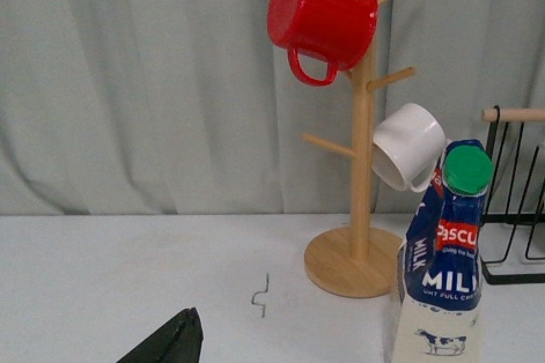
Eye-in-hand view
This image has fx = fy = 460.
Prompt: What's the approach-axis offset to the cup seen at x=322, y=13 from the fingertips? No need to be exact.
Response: Around 31 centimetres to go.

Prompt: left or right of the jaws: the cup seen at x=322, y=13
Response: Left, as far as I can tell.

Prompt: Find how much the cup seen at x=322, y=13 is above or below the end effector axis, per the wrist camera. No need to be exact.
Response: Should be 3 centimetres up.

